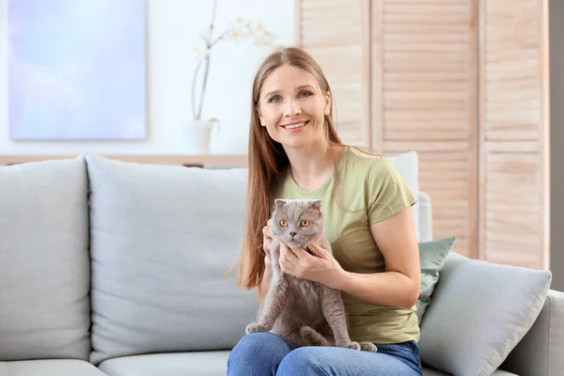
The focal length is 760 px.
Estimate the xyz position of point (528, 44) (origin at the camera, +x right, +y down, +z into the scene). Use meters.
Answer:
(1.32, -0.77, 4.07)

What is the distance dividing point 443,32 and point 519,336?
8.93ft

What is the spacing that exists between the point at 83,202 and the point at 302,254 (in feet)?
3.04

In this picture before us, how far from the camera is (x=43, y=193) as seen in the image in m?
2.20

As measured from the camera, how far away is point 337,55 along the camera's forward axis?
4.23 metres

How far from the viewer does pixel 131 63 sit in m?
4.50

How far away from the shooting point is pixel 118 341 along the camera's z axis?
85.4 inches

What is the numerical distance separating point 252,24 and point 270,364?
3.21 metres

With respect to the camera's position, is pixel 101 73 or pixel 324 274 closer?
pixel 324 274

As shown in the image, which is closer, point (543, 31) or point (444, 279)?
point (444, 279)

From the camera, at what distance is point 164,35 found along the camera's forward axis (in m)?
4.57

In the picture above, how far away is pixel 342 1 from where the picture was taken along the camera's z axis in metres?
4.22

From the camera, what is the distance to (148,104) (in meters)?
4.56

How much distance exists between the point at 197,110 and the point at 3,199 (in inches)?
100

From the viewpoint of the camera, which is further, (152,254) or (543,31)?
(543,31)

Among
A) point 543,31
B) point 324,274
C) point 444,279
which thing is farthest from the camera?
point 543,31

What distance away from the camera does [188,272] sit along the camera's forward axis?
2223 millimetres

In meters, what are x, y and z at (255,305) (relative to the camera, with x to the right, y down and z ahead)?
(-0.08, 0.35, 2.24)

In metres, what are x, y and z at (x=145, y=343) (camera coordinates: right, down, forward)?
(-0.39, 0.45, 2.18)

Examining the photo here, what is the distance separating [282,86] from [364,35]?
2.56 metres

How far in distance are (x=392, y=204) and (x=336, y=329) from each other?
0.31 metres

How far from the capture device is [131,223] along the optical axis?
221cm

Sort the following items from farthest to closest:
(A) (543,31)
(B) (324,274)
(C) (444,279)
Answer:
(A) (543,31)
(C) (444,279)
(B) (324,274)
